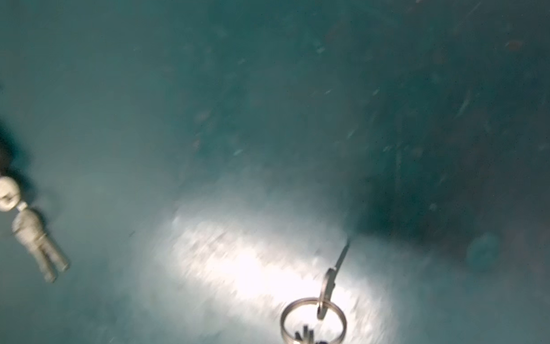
Input: Point <73, 21> or point <368, 204>: which one is farther away from the camera?
Output: point <73, 21>
Input: Point <494, 276> is how far from the camera? (in millimeters) Digits only.
Output: 112
Input: Say how much deeper point <253, 241> sits than point <441, 67>. (in millimeters) Digits only.
Output: 37
Input: How far from the camera would you say point <161, 218> is? (in millimeters) Digits only.
Output: 161
Input: Give me the range from the camera to point <386, 12>. (in millimeters) Digits only.
Output: 113
